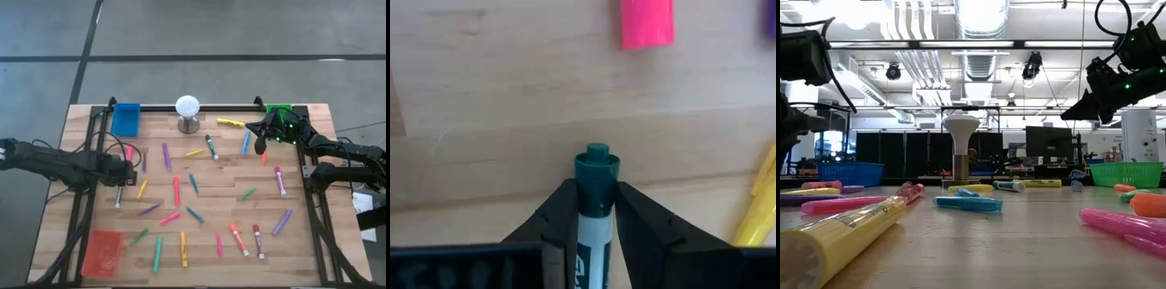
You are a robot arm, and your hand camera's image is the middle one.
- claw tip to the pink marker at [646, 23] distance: 6.6 centimetres.
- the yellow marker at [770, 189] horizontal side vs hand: Right.
